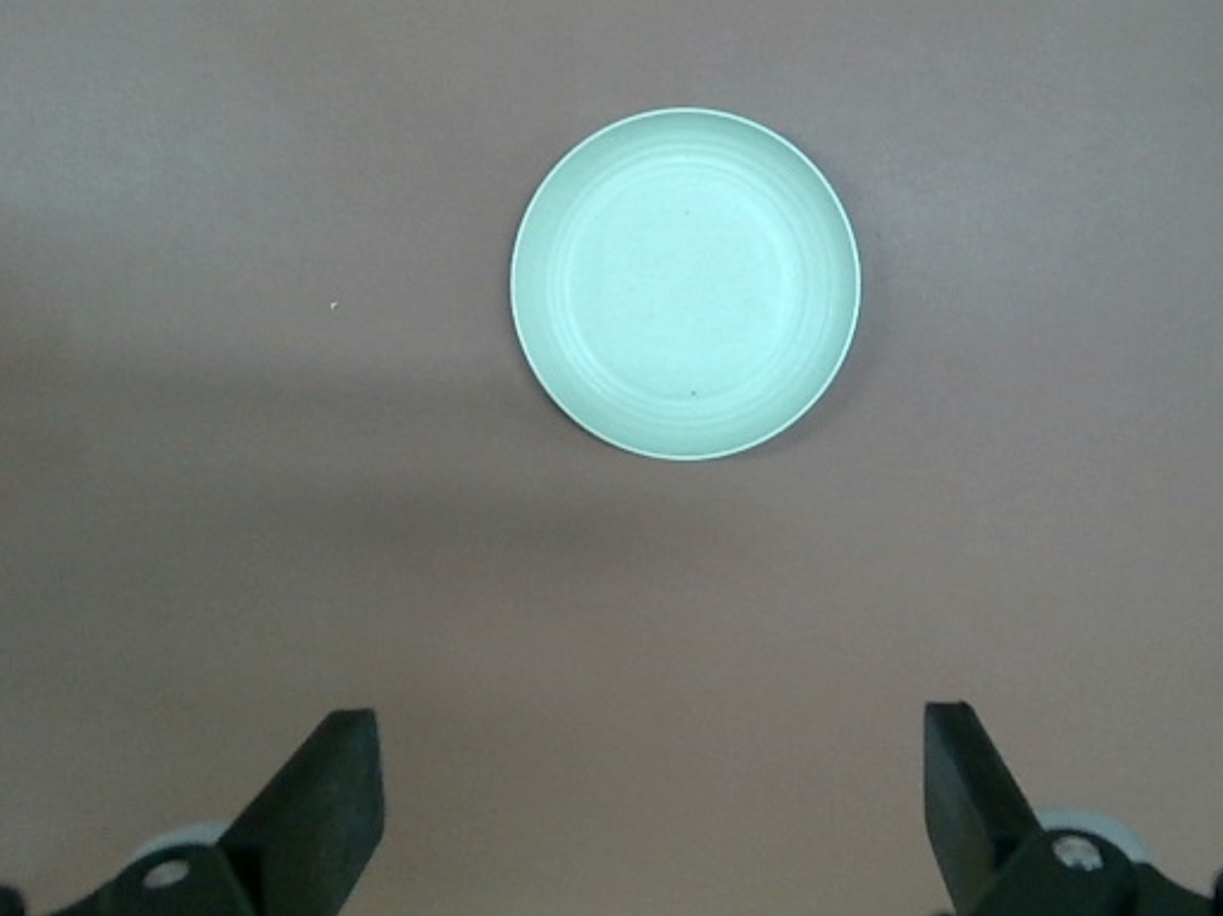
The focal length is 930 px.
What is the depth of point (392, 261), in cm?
62.0
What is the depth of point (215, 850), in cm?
11.4
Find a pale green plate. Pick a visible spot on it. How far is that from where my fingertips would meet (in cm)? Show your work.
Where the fingertips would meet: at (653, 723), depth ≈ 16.4 cm
Pale green plate: at (685, 263), depth ≈ 61.4 cm
Forward = object depth - fingertip depth = 61.4 - 16.4 = 45.0 cm
Right of the fingertips ≈ -0.8 cm
Down from the fingertips ≈ -14.2 cm
Straight-line distance = √(forward² + right² + down²) = √(45.0² + (-0.8)² + (-14.2)²) = 47.2 cm
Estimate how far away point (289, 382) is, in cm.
63.0
